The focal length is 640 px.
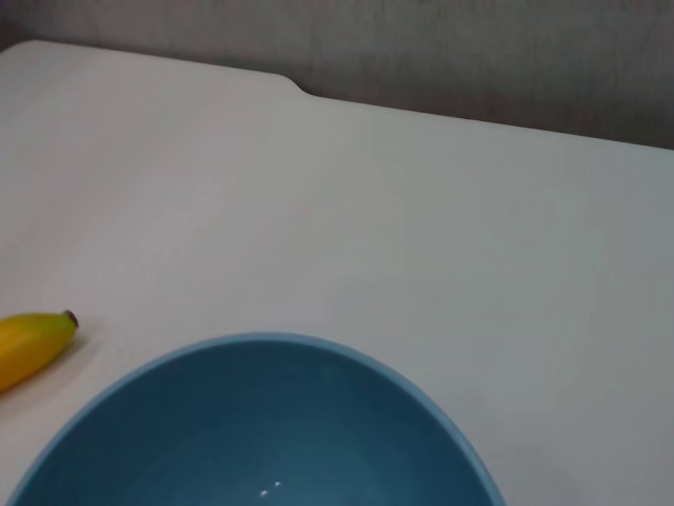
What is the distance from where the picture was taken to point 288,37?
54.2cm

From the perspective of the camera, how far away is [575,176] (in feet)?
1.373

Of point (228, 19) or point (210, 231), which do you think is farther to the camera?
point (228, 19)

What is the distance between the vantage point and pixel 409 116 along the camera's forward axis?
1.623ft

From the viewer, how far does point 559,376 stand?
12.54 inches

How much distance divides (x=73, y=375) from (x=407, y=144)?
0.886 ft

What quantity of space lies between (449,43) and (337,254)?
200 mm

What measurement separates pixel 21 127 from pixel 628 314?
50.2 centimetres

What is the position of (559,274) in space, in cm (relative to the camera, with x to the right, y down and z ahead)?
(12.2, 1.1, 36.3)

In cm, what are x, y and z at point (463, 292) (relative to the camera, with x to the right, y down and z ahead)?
(6.8, 2.2, 36.4)

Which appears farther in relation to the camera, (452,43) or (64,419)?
(452,43)

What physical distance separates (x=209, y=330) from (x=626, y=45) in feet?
1.080

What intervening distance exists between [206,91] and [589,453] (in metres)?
0.425

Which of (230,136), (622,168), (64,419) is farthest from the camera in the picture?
(230,136)

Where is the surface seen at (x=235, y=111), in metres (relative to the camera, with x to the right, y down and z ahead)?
(-0.090, -0.119, 0.531)

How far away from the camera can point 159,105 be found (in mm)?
553

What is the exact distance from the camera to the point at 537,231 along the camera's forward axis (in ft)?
1.276

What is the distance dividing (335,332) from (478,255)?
0.326 feet

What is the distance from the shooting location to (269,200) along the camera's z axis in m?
0.443

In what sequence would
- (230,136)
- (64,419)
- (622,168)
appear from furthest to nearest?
(230,136) → (622,168) → (64,419)

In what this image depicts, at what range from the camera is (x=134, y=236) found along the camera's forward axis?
435mm

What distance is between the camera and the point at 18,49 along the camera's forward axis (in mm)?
676

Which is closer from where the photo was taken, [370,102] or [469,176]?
[469,176]
